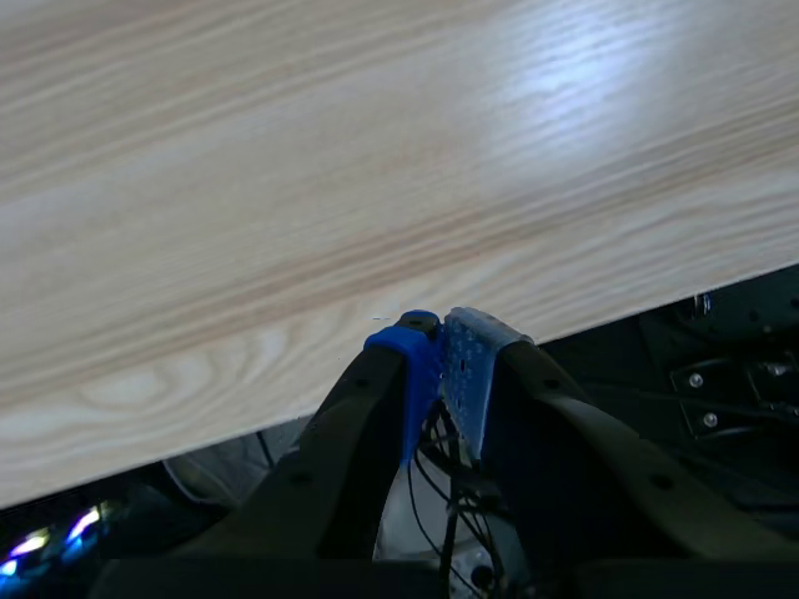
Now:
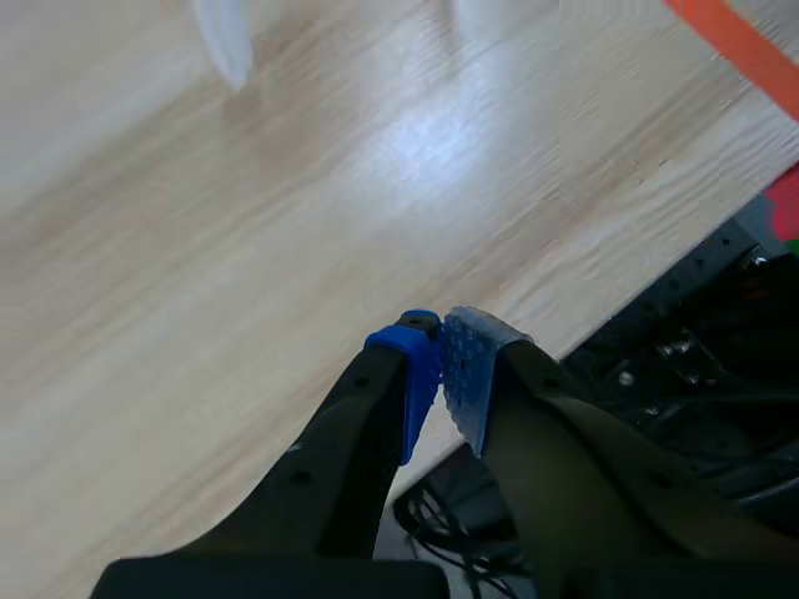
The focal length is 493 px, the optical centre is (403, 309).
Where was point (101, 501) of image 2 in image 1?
[142, 272]
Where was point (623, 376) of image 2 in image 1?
[694, 377]
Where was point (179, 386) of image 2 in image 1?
[250, 186]
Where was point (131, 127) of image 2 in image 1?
out of view
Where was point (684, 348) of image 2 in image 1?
[778, 372]
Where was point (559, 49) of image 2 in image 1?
out of view
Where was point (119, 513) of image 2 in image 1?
[155, 290]
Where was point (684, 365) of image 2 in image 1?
[773, 389]
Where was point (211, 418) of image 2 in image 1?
[272, 230]
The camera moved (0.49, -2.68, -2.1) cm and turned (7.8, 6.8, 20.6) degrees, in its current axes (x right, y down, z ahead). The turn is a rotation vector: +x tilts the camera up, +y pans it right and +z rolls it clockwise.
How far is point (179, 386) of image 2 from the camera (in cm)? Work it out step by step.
Match in image 1: (250, 186)
Lens distortion: small
With the camera's turn undone = (250, 186) rotated by (-7.8, -6.8, -20.6) degrees = (164, 323)
Shift in y = 323 - 386 = -63 px
Pixels from centre = 323 - 309 = 14 px
Depth = (focal length * move down - pixels from centre * move ahead) / shift = (493 * (-2.68) - 14 * (-2.1)) / (-63) = (-1321.24 - (-29.4)) / (-63) = -1291.84 / (-63) = 20.5 cm
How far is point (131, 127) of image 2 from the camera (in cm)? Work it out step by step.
Match in image 1: out of view, so can't triangulate
Depth: about 22.5 cm
